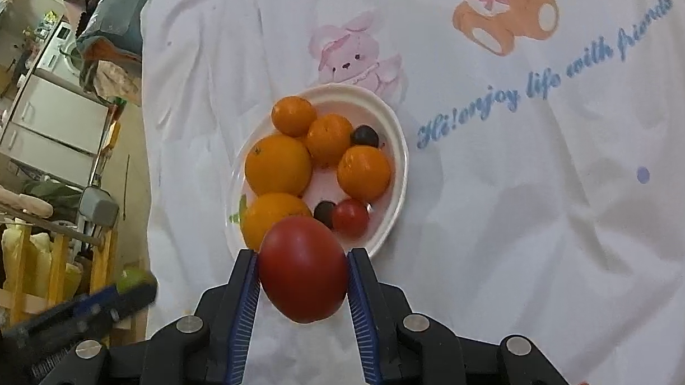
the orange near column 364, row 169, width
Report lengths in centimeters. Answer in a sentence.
From the image, the width of the orange near column 364, row 169 is estimated at 4.1 cm.
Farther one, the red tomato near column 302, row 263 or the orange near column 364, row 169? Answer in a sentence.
Of the red tomato near column 302, row 263 and the orange near column 364, row 169, the one sitting further away is the orange.
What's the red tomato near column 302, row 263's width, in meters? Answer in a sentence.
To fit around the red tomato near column 302, row 263, the fingers should spread 0.031 m.
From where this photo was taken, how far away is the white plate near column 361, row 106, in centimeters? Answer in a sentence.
The white plate near column 361, row 106 appears at a camera distance of 30.3 cm.
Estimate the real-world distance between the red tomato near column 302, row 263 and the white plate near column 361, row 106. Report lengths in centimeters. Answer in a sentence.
Measured in 3D, the distance from the red tomato near column 302, row 263 to the white plate near column 361, row 106 is 21.7 cm.
